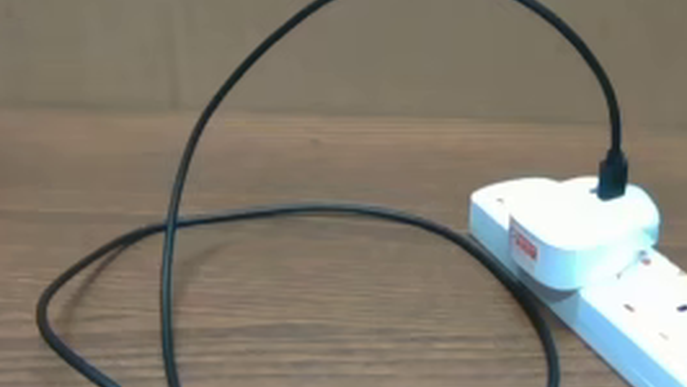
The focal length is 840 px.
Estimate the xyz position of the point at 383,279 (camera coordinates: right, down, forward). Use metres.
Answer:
(0.021, 0.045, 0.444)

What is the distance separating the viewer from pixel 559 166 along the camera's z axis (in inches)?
22.05

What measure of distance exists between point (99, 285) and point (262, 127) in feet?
0.680

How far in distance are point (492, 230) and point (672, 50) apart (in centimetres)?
24.6

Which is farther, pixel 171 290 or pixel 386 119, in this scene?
pixel 386 119

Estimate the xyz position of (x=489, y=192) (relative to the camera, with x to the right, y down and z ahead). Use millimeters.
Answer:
(81, -1, 462)

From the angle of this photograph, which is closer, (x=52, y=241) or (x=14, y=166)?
(x=52, y=241)

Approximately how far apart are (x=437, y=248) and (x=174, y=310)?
0.147 metres

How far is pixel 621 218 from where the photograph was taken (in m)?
0.389

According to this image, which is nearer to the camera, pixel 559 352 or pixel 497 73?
pixel 559 352

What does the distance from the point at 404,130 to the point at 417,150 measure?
36mm

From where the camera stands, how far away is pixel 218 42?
619mm

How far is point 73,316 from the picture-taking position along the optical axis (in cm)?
41.8

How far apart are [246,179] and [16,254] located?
146 millimetres

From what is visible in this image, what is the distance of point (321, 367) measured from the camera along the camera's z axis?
38.3 cm

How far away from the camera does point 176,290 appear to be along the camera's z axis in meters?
0.437

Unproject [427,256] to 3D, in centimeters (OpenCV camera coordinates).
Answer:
(4.6, 3.4, 46.2)

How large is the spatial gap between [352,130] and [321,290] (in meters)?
0.202

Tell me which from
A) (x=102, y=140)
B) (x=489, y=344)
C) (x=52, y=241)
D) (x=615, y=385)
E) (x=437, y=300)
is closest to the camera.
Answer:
(x=615, y=385)

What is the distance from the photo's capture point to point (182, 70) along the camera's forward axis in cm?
63.3

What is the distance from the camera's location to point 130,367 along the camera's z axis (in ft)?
1.262

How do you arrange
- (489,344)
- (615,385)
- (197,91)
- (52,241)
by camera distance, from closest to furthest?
1. (615,385)
2. (489,344)
3. (52,241)
4. (197,91)

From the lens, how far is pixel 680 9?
1.891ft
